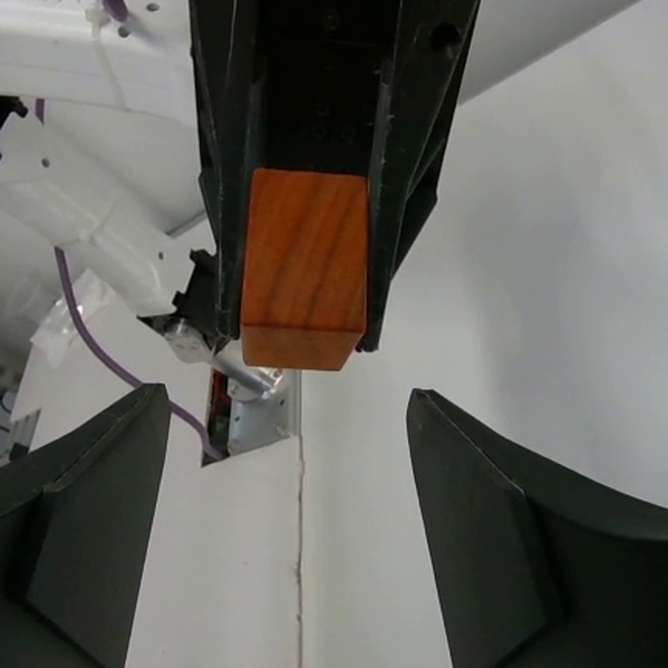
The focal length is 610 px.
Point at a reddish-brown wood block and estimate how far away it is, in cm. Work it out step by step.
Location: (308, 217)
Edges: (299, 367), (314, 174)
Apparent size = √((314 − 299)² + (367 − 174)²) = 194 px
Actual size ≈ 5.0 cm
Depth = focal length × actual size ÷ apparent size = 610 × 5.0 ÷ 194 = 15.7 cm
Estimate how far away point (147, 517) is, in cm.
13.3
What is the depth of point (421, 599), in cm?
43.1
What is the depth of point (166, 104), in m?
0.32
